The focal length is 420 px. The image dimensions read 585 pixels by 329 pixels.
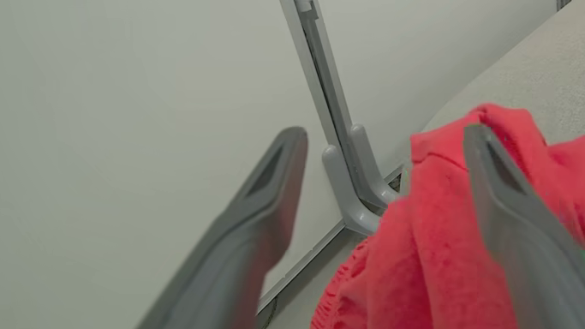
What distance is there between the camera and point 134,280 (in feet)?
2.13

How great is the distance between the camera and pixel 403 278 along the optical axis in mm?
118

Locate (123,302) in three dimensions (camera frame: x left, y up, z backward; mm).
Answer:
(218, -182, -648)

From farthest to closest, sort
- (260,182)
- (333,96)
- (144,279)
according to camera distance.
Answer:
(333,96)
(144,279)
(260,182)

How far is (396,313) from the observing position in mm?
120

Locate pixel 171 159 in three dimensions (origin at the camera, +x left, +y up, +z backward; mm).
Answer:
(162, 9, -635)

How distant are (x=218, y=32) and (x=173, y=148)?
176 mm

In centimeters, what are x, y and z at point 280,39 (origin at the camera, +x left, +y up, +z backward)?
(2.0, 20.3, -68.5)

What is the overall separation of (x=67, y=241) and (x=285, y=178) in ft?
1.85

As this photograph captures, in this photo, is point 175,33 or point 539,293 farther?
point 175,33

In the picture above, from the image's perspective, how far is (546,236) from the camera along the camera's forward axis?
0.209ft

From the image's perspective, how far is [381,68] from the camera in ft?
2.75

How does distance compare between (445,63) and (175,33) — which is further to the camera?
(445,63)

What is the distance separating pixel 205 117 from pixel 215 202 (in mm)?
133

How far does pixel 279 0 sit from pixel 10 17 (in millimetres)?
339

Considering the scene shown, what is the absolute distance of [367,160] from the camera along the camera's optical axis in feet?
2.86

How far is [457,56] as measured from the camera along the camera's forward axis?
0.97 metres

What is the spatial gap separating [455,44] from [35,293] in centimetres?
89.6

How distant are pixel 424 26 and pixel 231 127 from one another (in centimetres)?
49.4

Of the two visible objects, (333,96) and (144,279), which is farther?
(333,96)

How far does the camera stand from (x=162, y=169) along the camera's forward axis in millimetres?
630

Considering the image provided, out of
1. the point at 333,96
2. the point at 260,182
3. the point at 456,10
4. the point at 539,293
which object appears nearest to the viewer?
the point at 539,293

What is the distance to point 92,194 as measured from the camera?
1.931 ft
